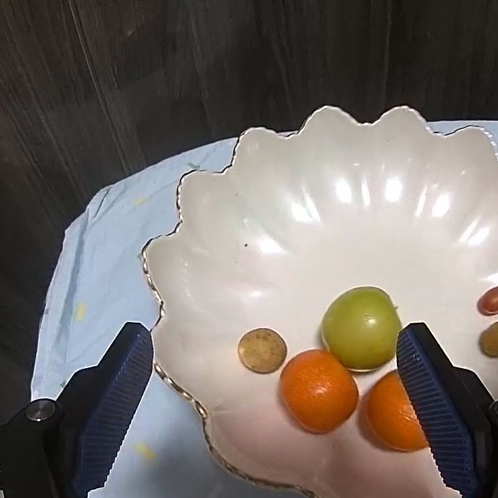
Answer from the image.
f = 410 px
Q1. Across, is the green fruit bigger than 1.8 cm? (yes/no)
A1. Yes.

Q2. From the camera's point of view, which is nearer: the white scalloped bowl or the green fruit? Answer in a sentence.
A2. Between the white scalloped bowl and the green fruit, the one more in the foreground is the green fruit.

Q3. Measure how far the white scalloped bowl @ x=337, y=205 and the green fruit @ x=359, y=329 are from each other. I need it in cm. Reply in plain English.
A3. Straight-line distance, the white scalloped bowl @ x=337, y=205 to the green fruit @ x=359, y=329: 12.4 cm.

